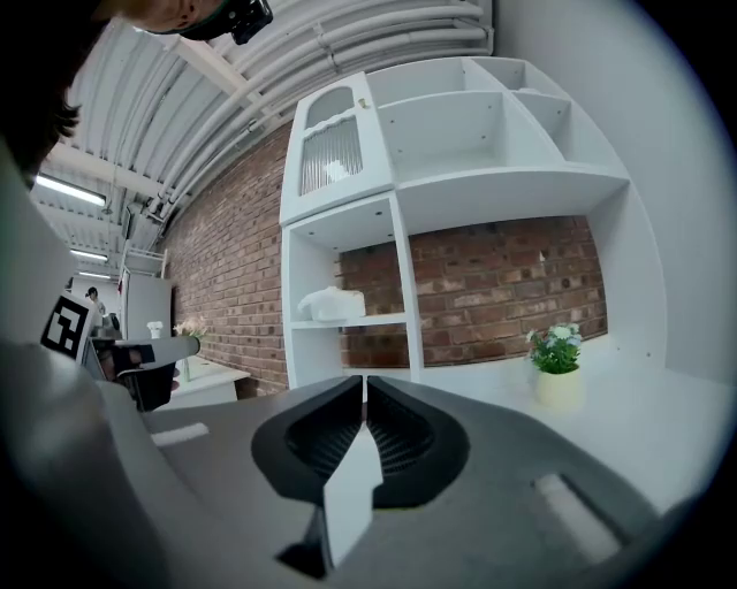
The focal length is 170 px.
From the viewpoint of this photo, the point at 350,140 is 36 cm away.
A straight line from the point at 329,426 to the point at 293,249 would be 41 cm long.
The z-distance from the camera to the point at 455,260 is 55 cm.
From where the picture was taken, the point at 329,426 is about 7 cm away.
Between the point at 445,175 and the point at 293,249, the more distant from the lens is the point at 293,249.
The straight-line distance between the point at 350,140 and the point at 206,305 is 141 cm.
The camera sees the point at 206,305 at a depth of 102 cm.
The distance from the camera to the point at 401,257 is 30 cm.
